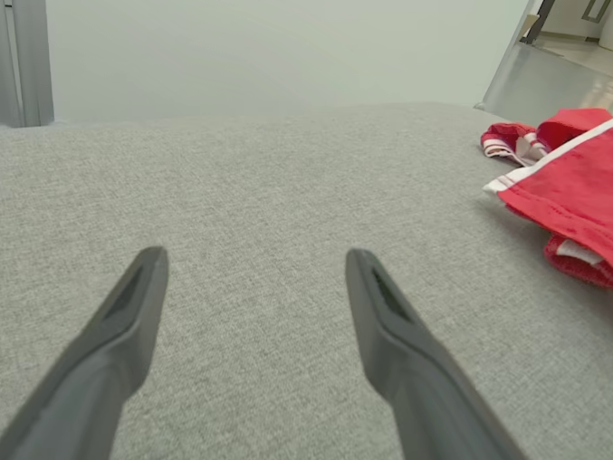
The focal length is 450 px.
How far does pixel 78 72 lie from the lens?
1.757 feet

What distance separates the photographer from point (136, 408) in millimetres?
130

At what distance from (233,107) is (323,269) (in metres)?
0.559

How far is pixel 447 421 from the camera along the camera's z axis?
2.83 inches

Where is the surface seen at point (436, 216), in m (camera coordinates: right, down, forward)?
(0.079, -0.008, 0.282)

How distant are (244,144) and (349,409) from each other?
213mm

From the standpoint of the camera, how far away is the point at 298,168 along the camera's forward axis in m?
0.295

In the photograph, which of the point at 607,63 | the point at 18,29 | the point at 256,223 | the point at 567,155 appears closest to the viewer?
the point at 256,223

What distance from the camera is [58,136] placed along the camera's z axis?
0.905ft

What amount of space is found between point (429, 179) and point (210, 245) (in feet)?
0.615

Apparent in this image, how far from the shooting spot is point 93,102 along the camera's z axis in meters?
0.567

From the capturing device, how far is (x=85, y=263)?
173mm

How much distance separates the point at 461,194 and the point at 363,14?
1.846 ft

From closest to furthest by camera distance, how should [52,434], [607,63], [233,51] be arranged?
[52,434] → [233,51] → [607,63]

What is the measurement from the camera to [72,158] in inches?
9.71

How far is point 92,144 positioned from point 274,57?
0.493 metres

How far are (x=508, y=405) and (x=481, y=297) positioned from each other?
0.200 ft

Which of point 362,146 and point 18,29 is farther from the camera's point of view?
point 18,29

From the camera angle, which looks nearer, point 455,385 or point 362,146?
point 455,385

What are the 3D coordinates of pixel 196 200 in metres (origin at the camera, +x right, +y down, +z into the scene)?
(-0.058, -0.016, 0.232)

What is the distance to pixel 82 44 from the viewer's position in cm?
51.9

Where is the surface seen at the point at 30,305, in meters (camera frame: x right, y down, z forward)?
(-0.100, 0.028, 0.149)

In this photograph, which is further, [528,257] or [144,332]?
[528,257]
